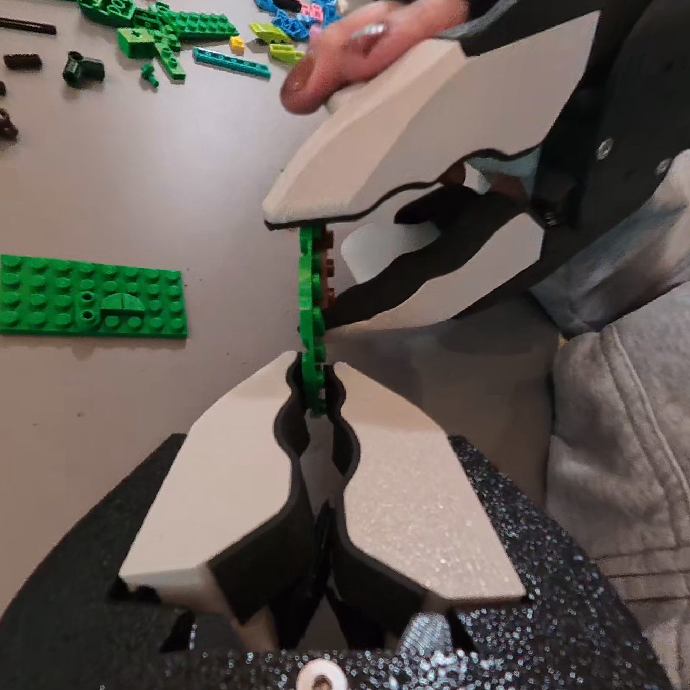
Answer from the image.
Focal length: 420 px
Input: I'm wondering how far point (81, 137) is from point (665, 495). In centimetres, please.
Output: 28.4
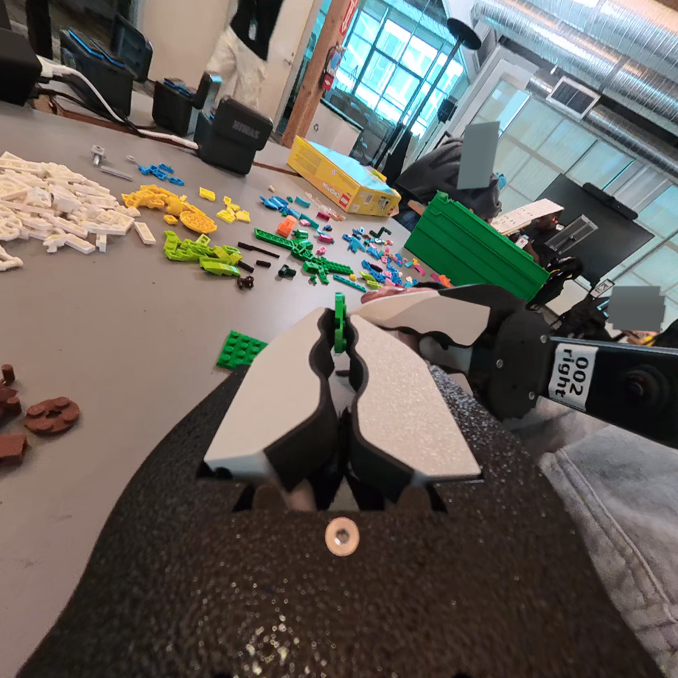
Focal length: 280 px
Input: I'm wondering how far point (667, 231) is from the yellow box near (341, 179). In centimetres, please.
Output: 715.9
